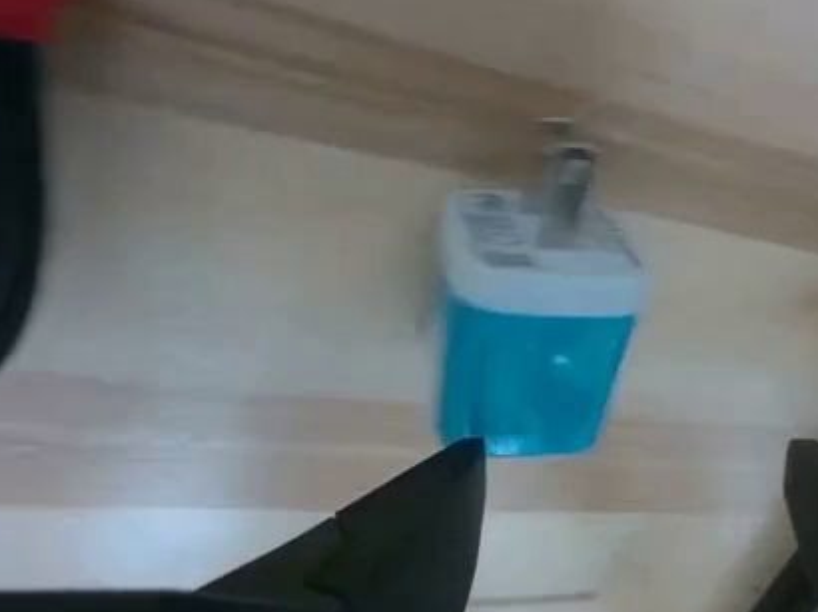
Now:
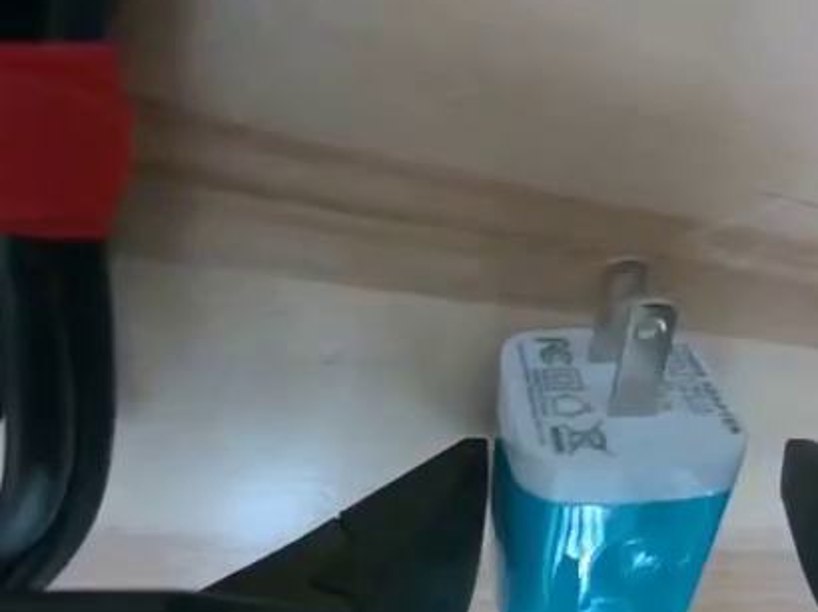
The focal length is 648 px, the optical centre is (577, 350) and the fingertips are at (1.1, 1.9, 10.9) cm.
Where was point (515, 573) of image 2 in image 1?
[448, 373]
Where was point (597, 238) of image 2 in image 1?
[517, 105]
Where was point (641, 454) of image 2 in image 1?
[561, 276]
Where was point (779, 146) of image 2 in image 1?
[663, 31]
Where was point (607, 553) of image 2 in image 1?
[530, 357]
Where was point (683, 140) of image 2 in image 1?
[584, 18]
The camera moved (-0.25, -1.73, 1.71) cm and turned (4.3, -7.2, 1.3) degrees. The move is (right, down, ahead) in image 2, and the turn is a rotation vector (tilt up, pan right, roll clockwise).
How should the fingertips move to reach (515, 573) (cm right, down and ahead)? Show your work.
In image 1: (448, 373)
Lens distortion: small
With the camera's turn undone = (448, 373) rotated by (-4.3, 7.2, -1.3) degrees = (532, 423)
Disparity in y = 423 - 573 = -150 px
Pixels from centre = 423 - 350 = 73 px
Depth = (focal length * move down - pixels from centre * move ahead) / disparity = (648 * (-1.73) - 73 * 1.71) / (-150) = (-1121.04 - 124.83) / (-150) = -1245.87 / (-150) = 8.3 cm
Right of the camera = (x - centre x) * depth / focal length = (515 - 577) * 8.3 / 648 = -0.8 cm
Down from the camera = (y - centre y) * depth / focal length = (573 - 350) * 8.3 / 648 = 2.9 cm
From the fingertips = (right, down, depth) - fingertips = (-0.8, 2.9, 8.3) - (1.1, 1.9, 10.9) = (-1.9, 1.0, -2.6) cm
Between the fingers? maybe
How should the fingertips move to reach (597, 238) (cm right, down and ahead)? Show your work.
In image 1: (517, 105)
Lens distortion: small
With the camera's turn undone = (517, 105) rotated by (-4.3, 7.2, -1.3) degrees = (594, 161)
Disparity in y = 161 - 238 = -77 px
Pixels from centre = 161 - 350 = -189 px
Depth = (focal length * move down - pixels from centre * move ahead) / disparity = (648 * (-1.73) - (-189) * 1.71) / (-77) = (-1121.04 - (-323.19)) / (-77) = -797.85 / (-77) = 10.4 cm
Right of the camera = (x - centre x) * depth / focal length = (597 - 577) * 10.4 / 648 = 0.3 cm
Down from the camera = (y - centre y) * depth / focal length = (238 - 350) * 10.4 / 648 = -1.8 cm
From the fingertips = (right, down, depth) - fingertips = (0.3, -1.8, 10.4) - (1.1, 1.9, 10.9) = (-0.8, -3.7, -0.5) cm
Between the fingers? no
